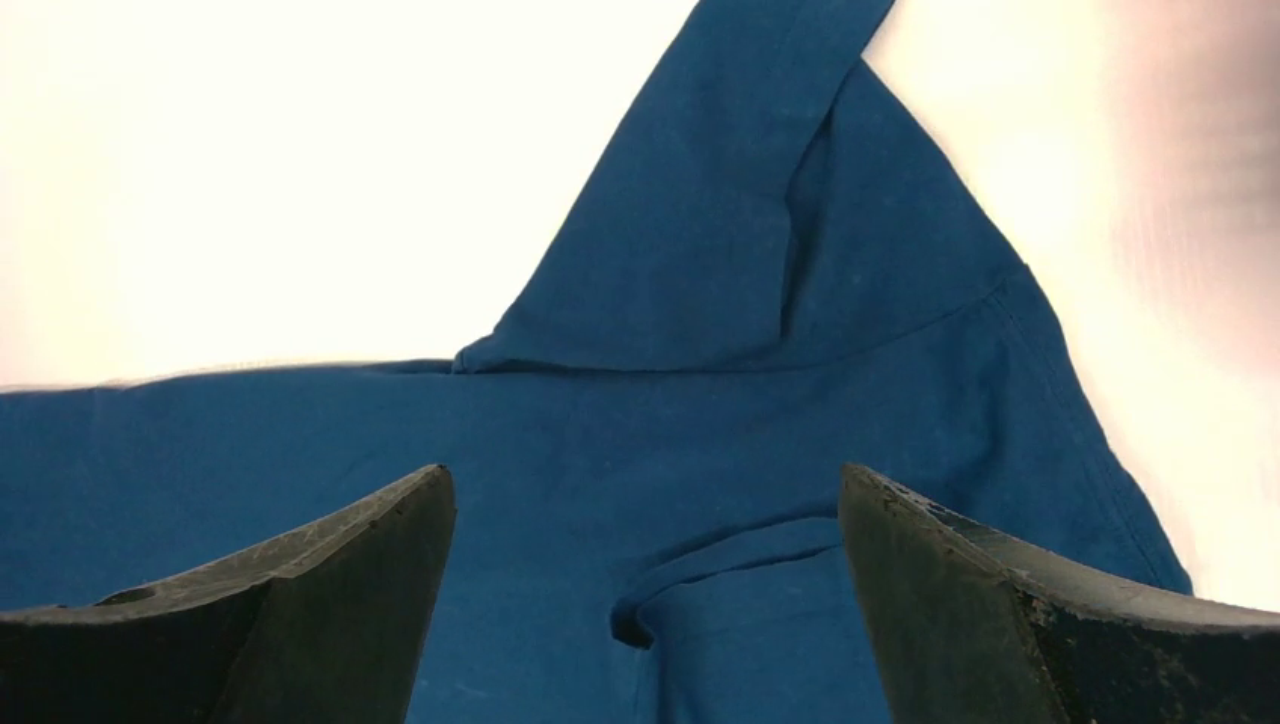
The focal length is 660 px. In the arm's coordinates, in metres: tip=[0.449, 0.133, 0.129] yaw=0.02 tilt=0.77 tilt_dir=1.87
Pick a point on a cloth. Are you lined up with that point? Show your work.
Cloth: at (779, 320)
Going straight down, the gripper lands at: (717, 418)
Gap right in the picture ≈ 0.023 m
Gap up in the picture ≈ 0.038 m
Picture right, in the arm's axes = (cos(yaw), sin(yaw)) = (cos(0.02), sin(0.02)) = (1.000, 0.020)
Picture up, in the arm's axes = (-sin(yaw), cos(yaw)) = (-0.020, 1.000)
Move = gap right · picture right + gap up · picture up = 0.023 · (1.000, 0.020) + 0.038 · (-0.020, 1.000) = (0.022, 0.038) m
Goal = tip + move = (0.449, 0.133) + (0.022, 0.038) = (0.471, 0.171) m
Length of the move = √(0.022² + 0.038²) = 0.044 m
Lined up (within 0.02 m)? 0.044 ≥ 0.02, so no
